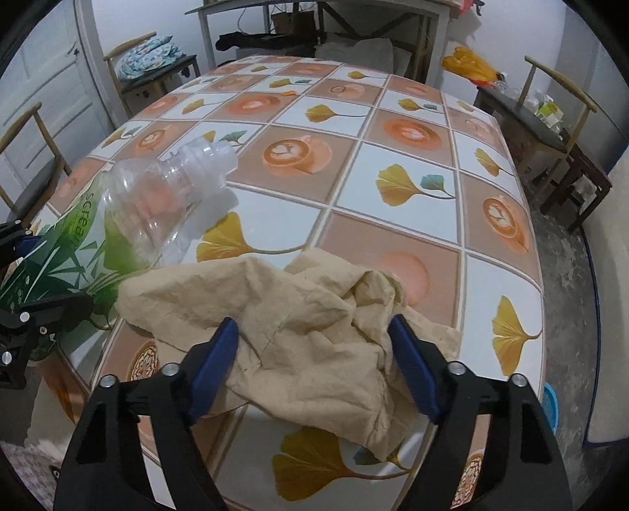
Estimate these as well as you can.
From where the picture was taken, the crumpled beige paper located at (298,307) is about 10.2 centimetres away.
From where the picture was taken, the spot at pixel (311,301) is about 10.2 centimetres away.
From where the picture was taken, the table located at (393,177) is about 18.1 centimetres away.
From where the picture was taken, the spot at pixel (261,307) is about 10.5 centimetres away.
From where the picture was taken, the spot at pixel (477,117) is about 27.1 centimetres away.
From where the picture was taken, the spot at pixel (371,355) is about 9.6 centimetres away.
